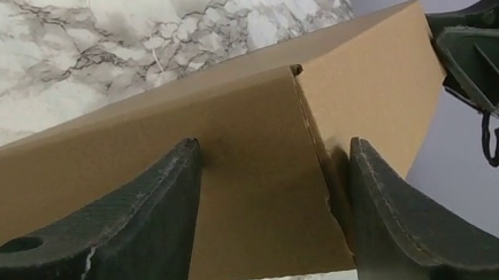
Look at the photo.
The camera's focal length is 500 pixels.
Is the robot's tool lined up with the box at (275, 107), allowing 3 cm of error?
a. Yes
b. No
a. Yes
